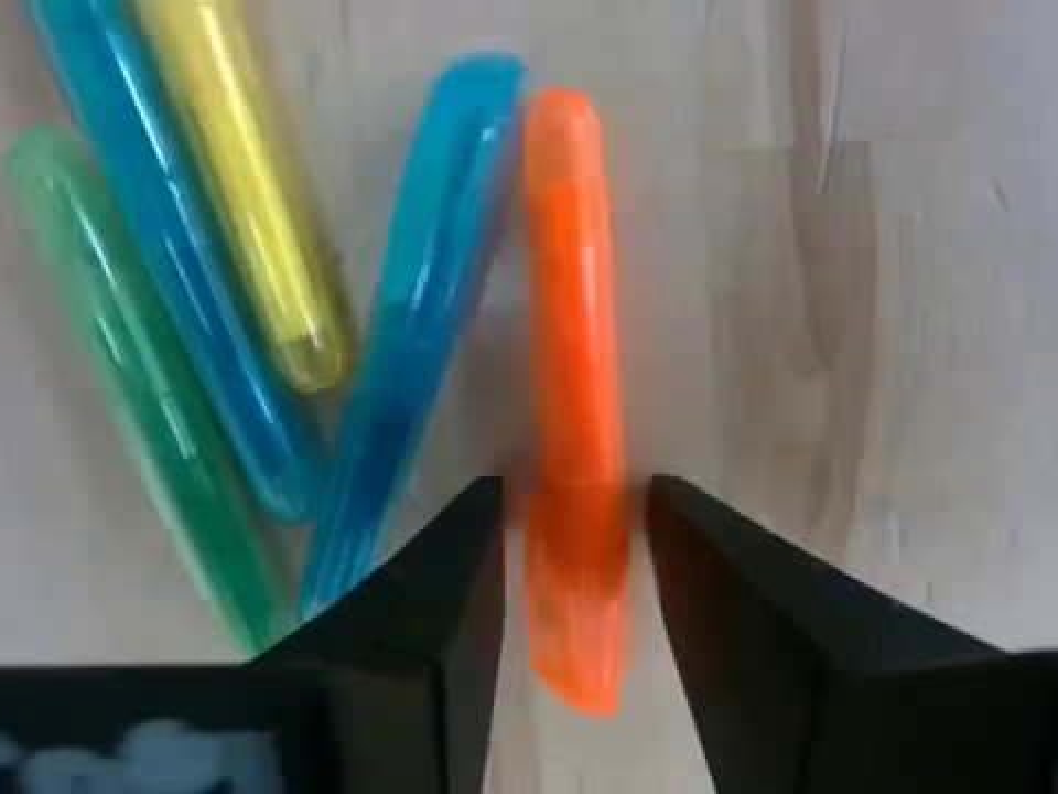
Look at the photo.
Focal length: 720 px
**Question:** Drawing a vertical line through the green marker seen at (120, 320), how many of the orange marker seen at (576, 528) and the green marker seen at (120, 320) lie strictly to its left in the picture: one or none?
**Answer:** None.

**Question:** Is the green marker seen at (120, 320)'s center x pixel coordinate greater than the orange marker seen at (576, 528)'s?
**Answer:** No.

